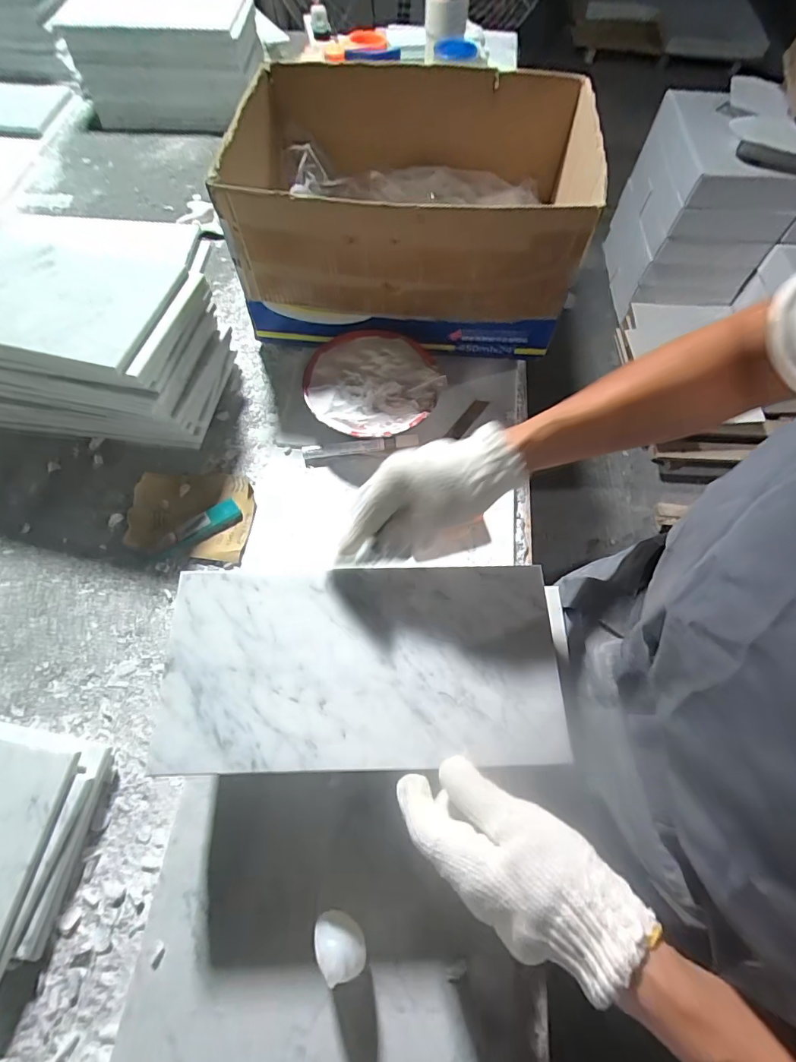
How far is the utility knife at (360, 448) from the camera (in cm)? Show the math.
Opposite edges: (302, 457), (418, 437)
True span parallel to the image plane ≈ 14.7 cm
Apparent span = √((418 - 302)² + (457 - 437)²) = 118 px
Focal length ≈ 450 px
Depth = focal length × true span / apparent span = 450 × 14.7 / 118 = 56.1 cm
